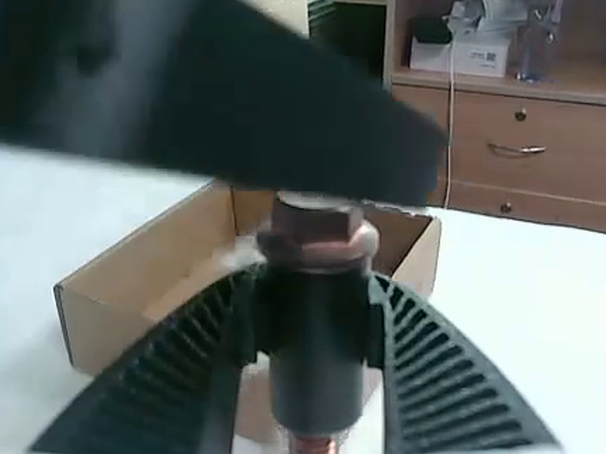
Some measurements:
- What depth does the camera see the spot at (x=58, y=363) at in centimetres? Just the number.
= 34.8
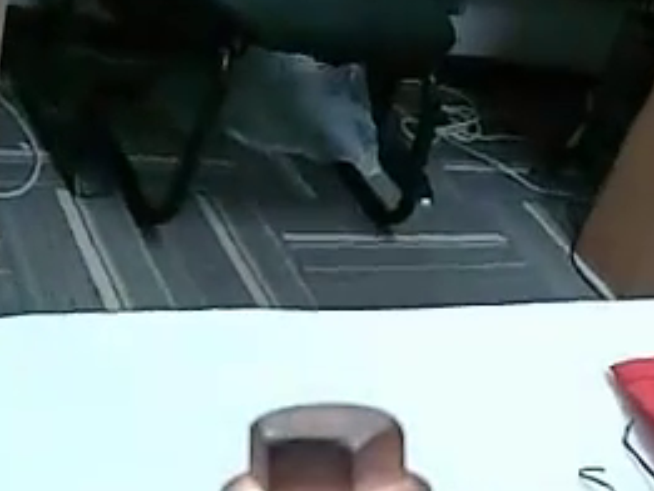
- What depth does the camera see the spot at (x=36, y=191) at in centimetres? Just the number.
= 196.4
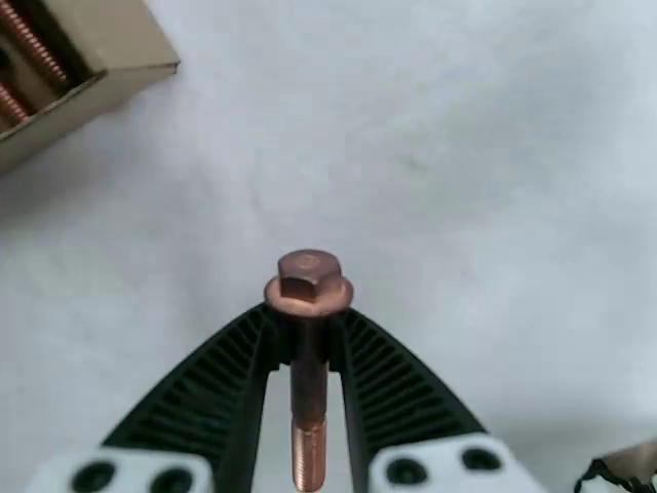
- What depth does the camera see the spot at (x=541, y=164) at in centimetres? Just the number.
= 17.3
